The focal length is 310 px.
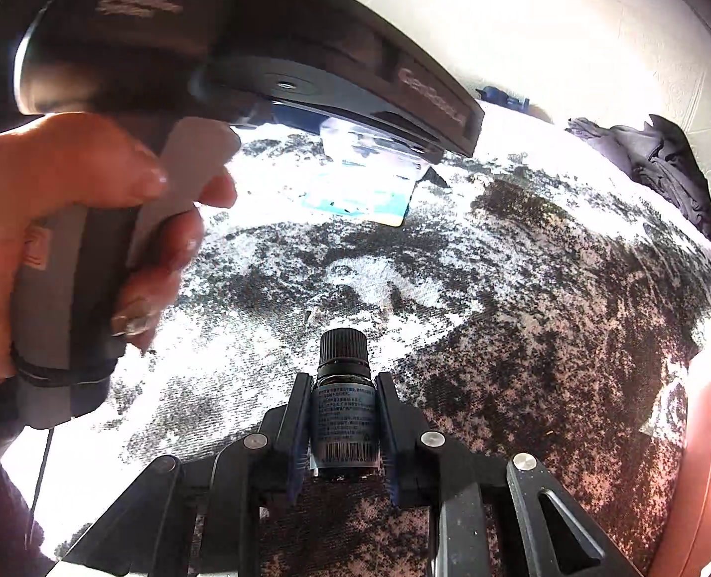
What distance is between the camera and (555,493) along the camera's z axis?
0.05 metres

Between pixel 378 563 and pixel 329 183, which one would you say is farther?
pixel 329 183

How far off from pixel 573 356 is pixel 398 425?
0.14 metres

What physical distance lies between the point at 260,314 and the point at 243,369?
35 millimetres

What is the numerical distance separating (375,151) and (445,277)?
88mm

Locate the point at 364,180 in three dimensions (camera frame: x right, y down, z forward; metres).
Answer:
(0.008, -0.093, 0.254)

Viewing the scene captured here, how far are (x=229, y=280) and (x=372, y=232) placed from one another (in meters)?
0.10

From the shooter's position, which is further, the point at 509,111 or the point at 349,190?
the point at 509,111

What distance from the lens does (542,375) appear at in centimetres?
14.5

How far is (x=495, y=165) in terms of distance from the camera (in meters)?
0.27

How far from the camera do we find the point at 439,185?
246 mm

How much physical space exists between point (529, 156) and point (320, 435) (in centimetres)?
34.6

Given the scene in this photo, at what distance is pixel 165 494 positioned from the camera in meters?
0.05

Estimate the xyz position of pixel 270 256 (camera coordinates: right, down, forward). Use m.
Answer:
(-0.057, -0.022, 0.202)

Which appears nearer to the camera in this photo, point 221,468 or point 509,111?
point 221,468

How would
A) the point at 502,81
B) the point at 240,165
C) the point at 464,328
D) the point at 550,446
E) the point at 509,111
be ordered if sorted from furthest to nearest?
the point at 502,81, the point at 509,111, the point at 240,165, the point at 464,328, the point at 550,446

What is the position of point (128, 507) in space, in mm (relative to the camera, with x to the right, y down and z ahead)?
(-50, 48, 40)

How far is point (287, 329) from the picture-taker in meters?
0.17

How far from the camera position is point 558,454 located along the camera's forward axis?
0.384 ft

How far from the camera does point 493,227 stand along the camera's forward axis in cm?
21.5

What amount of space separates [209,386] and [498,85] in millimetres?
644

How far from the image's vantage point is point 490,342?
16.0 centimetres

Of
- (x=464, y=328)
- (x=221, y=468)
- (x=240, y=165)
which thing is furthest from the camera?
(x=240, y=165)
